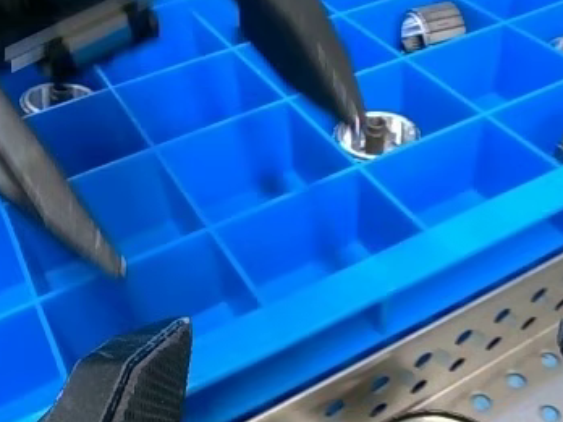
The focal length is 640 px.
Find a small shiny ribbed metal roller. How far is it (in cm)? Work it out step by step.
Location: (436, 23)
Opposite edges: (400, 34), (460, 13)
Span in pixels = sqrt((460 - 400)^2 + (34 - 13)^2) = 64 px
Real span ≈ 2.9 cm
Depth = focal length * real span / span in pixels = 640 * 2.9 / 64 = 29.0 cm
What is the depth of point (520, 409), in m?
0.193
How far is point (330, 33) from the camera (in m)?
0.153
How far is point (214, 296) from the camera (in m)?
0.209
